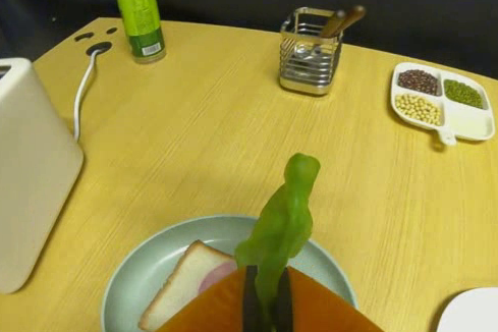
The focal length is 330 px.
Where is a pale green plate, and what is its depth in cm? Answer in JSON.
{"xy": [143, 272], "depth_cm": 25.1}
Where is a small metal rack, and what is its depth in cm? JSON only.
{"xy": [310, 51], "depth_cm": 42.3}
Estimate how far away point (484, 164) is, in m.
0.375
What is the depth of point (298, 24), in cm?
48.3
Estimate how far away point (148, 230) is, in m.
0.306
